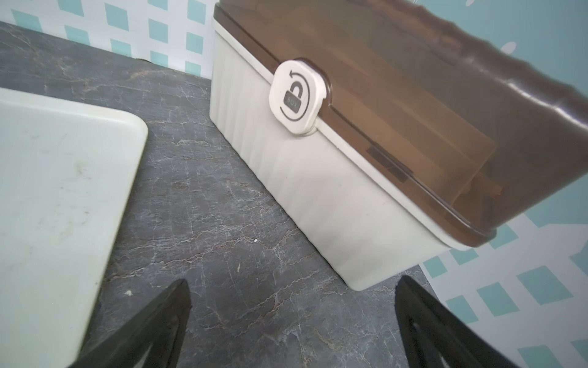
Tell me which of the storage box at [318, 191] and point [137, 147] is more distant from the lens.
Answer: Point [137, 147]
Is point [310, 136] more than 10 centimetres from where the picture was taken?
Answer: Yes
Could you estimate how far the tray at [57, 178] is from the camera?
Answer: 19.0 centimetres
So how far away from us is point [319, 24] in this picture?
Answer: 15.9 centimetres
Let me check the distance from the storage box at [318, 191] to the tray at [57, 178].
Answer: 24.3 centimetres
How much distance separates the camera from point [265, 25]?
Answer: 19.2 centimetres
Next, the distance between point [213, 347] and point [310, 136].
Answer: 17.7 centimetres
